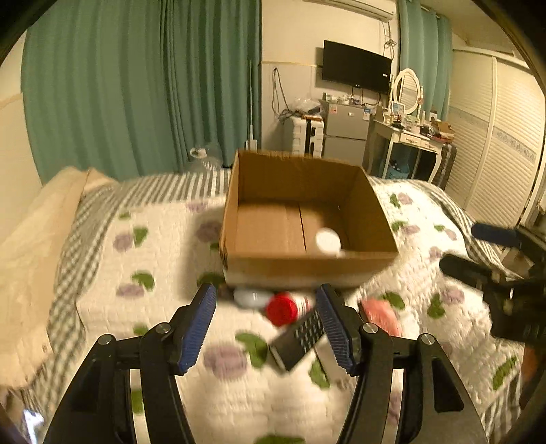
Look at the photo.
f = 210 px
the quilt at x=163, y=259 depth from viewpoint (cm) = 29.6
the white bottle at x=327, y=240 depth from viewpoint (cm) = 23.3
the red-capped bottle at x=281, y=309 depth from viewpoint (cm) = 22.1
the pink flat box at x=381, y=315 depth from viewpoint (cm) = 22.5
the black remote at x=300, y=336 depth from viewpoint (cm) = 20.1
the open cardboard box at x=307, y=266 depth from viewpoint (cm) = 21.3
